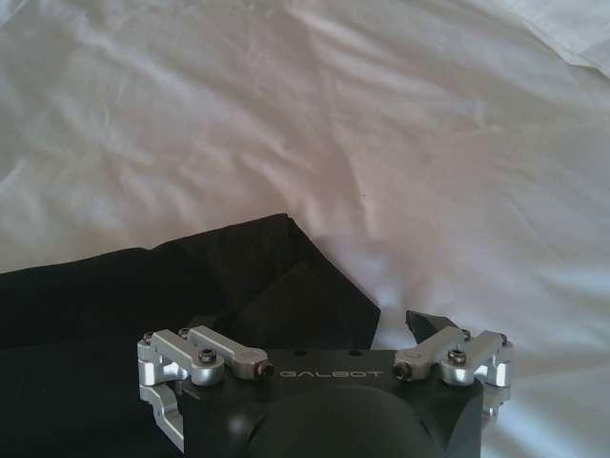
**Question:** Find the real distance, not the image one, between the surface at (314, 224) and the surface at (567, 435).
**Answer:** 18.0 cm

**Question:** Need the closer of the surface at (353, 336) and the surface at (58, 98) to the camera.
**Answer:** The surface at (353, 336)

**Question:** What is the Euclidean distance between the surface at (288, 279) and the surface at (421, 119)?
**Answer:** 21.0 cm

